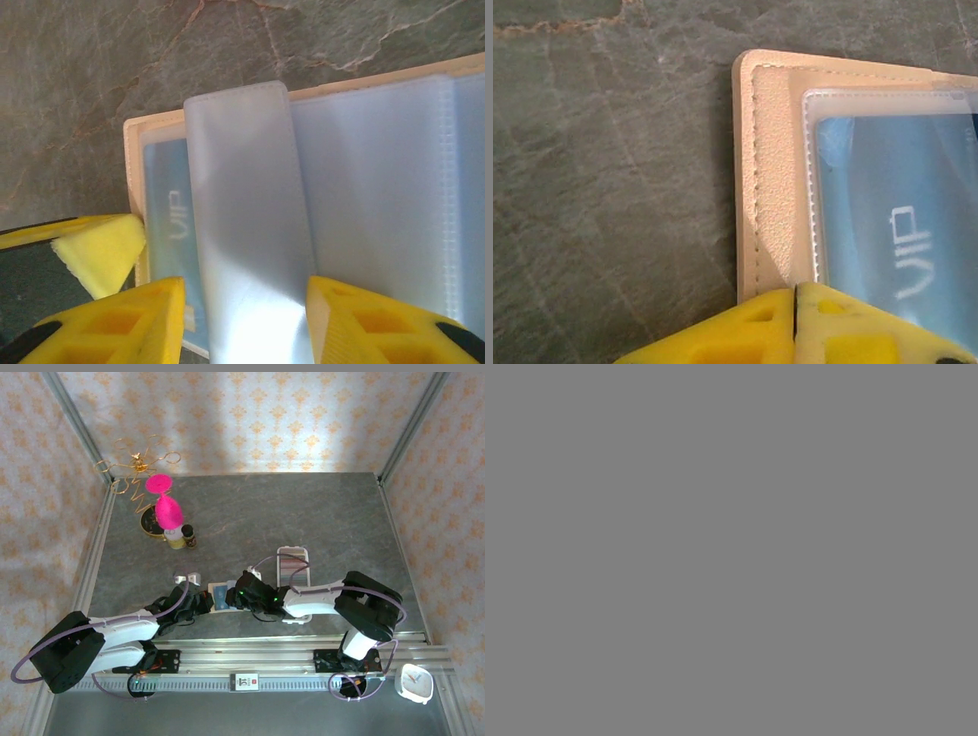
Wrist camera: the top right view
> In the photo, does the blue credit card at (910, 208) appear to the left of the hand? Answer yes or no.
no
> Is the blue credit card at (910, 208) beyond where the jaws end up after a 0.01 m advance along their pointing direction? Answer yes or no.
yes
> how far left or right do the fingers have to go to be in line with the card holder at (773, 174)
left by 0.006 m
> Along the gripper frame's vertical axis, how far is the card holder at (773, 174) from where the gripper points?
up by 0.025 m
